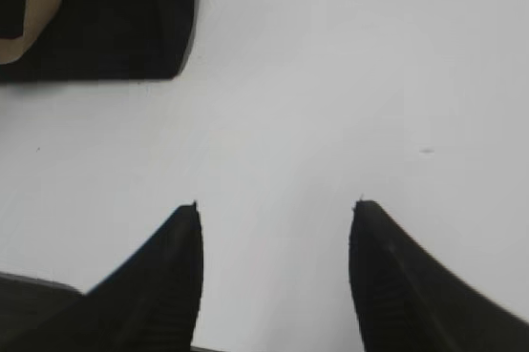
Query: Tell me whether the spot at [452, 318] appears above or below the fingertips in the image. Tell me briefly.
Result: In the image, the spot at [452, 318] is below the fingertips.
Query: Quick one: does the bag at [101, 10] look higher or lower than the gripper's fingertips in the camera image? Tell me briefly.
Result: The bag at [101, 10] is higher in the camera image.
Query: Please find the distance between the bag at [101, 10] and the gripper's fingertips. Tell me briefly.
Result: My estimate: 30.4 cm.
